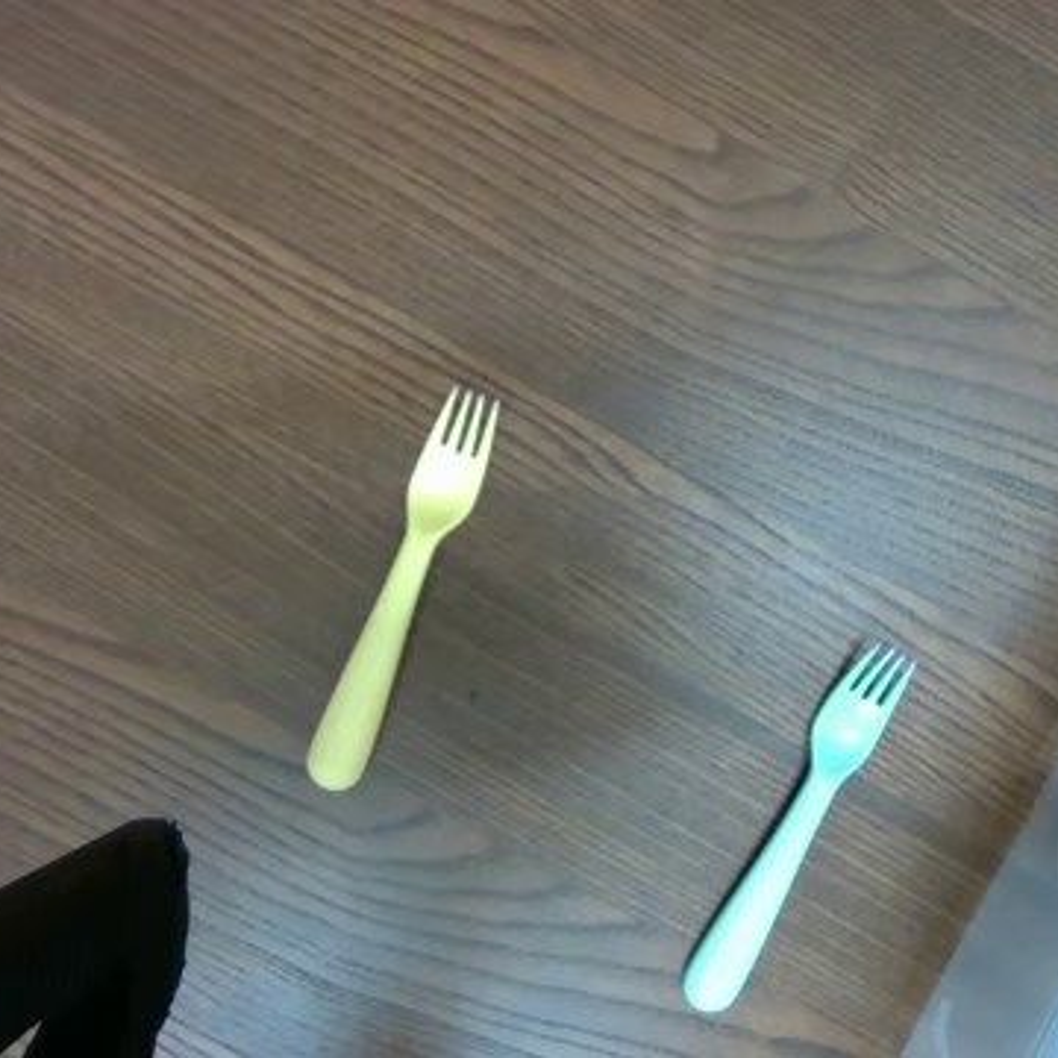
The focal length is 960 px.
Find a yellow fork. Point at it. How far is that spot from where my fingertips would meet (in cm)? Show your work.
Where the fingertips would meet: at (652, 869), depth: about 9.5 cm
Yellow fork: at (445, 480), depth: about 36.2 cm
Ahead = object depth - fingertip depth = 36.2 - 9.5 = 26.7 cm
Right of the fingertips: about -8.1 cm
Down from the fingertips: about -5.3 cm
Straight-line distance = sqrt(ahead^2 + right^2 + down^2) = sqrt(26.7^2 + (-8.1)^2 + (-5.3)^2) = 28.4 cm
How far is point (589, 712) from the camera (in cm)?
37.2
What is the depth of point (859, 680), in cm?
37.5
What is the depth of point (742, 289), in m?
0.37
